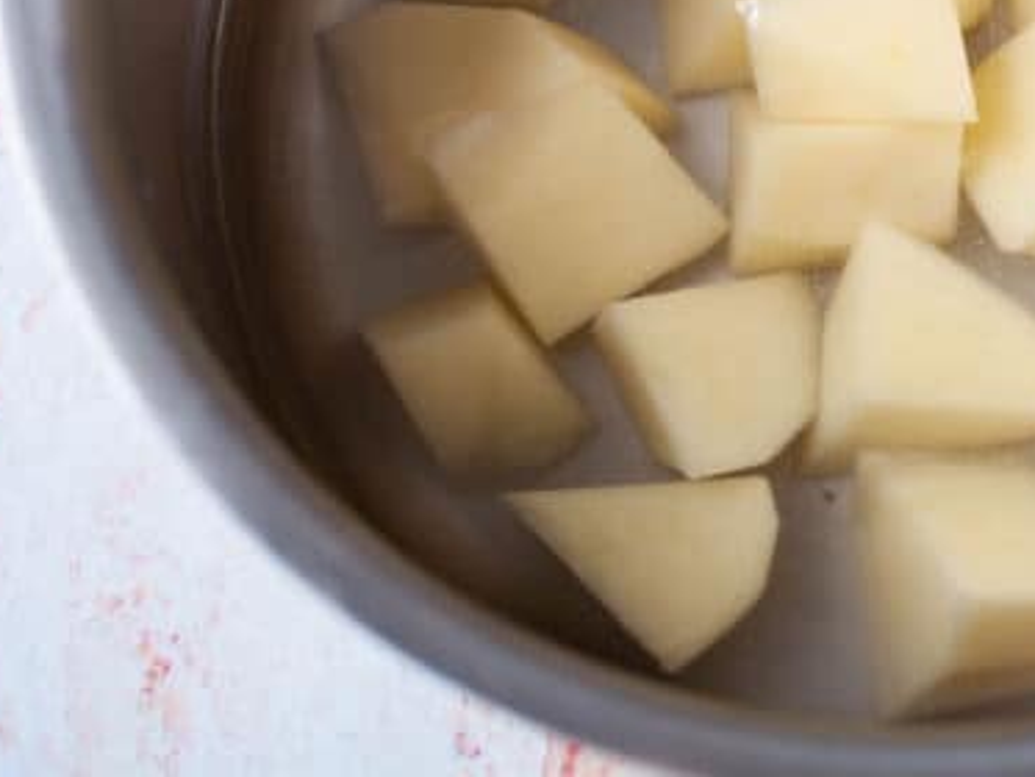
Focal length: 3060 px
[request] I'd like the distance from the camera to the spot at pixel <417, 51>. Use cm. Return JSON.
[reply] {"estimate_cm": 37.6}
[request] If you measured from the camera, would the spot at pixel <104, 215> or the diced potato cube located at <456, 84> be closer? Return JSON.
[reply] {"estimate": "spot at pixel <104, 215>"}
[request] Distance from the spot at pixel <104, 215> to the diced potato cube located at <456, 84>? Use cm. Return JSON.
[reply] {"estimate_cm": 7.5}
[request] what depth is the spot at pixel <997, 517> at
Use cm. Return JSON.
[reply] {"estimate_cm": 34.5}
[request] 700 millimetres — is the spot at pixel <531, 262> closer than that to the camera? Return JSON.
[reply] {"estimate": true}
